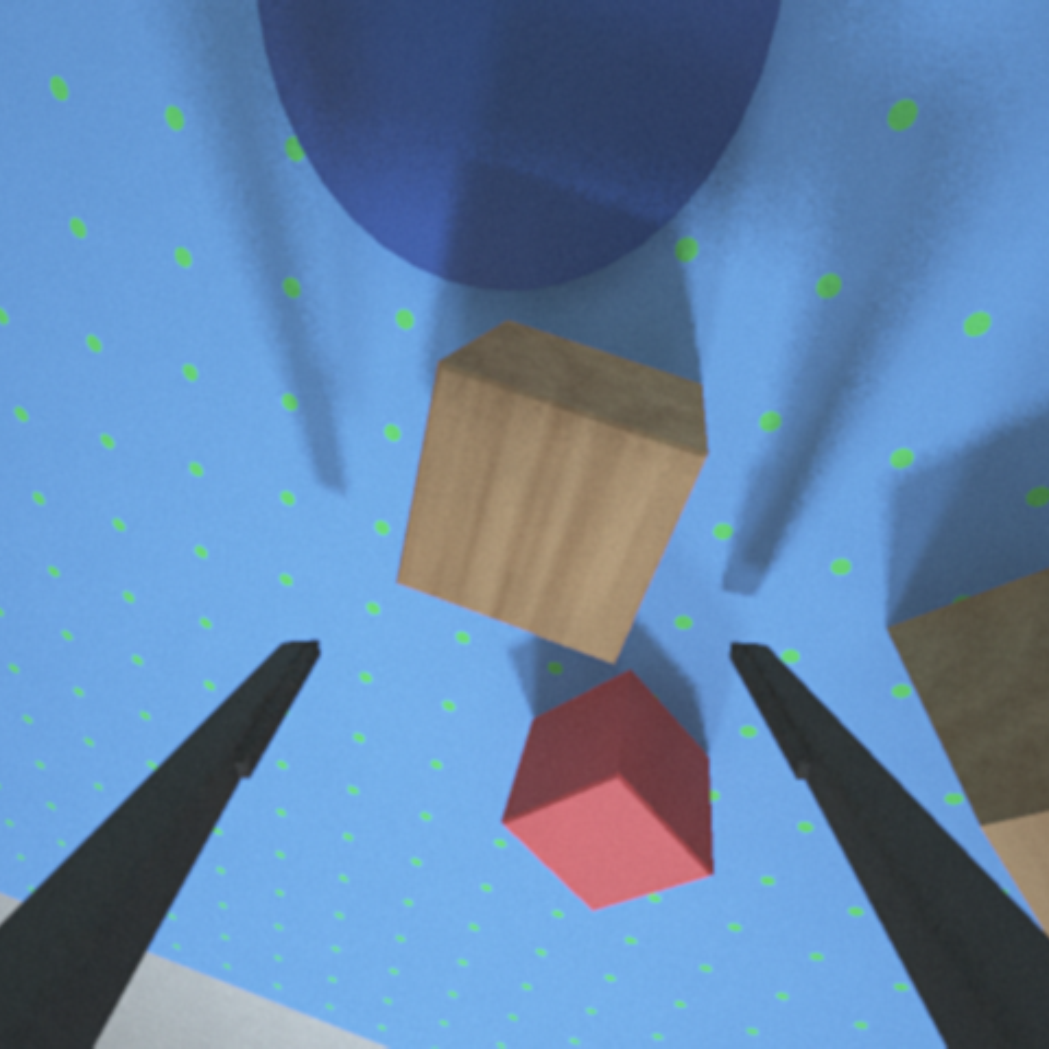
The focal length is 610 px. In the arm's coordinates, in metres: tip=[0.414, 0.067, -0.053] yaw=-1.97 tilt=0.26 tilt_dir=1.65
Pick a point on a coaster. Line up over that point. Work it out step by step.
Coaster: at (514, 121)
Where the gripper would land: (546, 591)
Error right in the picture ~ -0.008 m
Error up in the picture ~ 0.109 m
Picture right, in the arm's axes = (cos(yaw), sin(yaw)) = (cos(-1.97), sin(-1.97)) = (-0.389, -0.921)
Picture up, in the arm's axes = (-sin(yaw), cos(yaw)) = (0.921, -0.389)
Move = error right * picture right + error up * picture up = -0.008 * (-0.389, -0.921) + 0.109 * (0.921, -0.389) = (0.104, -0.035) m
New position = tip + move = (0.414, 0.067) + (0.104, -0.035) = (0.518, 0.032) m
Length of the move = sqrt(0.104**2 + (-0.035)**2) = 0.110 m
Already lined up (within 0.02 m)? 0.110 >= 0.02, so no
